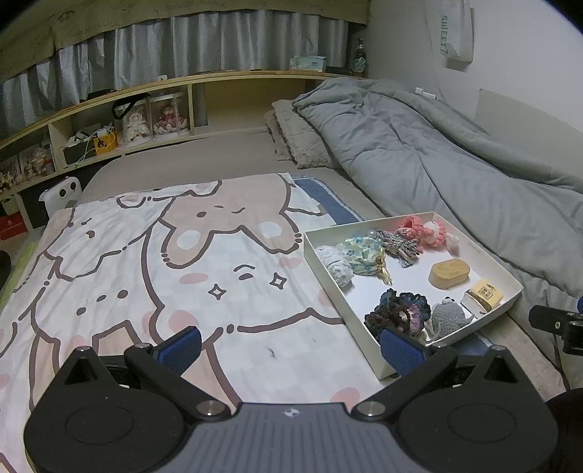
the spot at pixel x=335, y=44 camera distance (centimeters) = 119.7
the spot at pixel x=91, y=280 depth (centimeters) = 39.6
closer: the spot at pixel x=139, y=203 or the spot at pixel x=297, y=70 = spot at pixel x=139, y=203
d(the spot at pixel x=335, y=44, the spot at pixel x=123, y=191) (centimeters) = 142.1
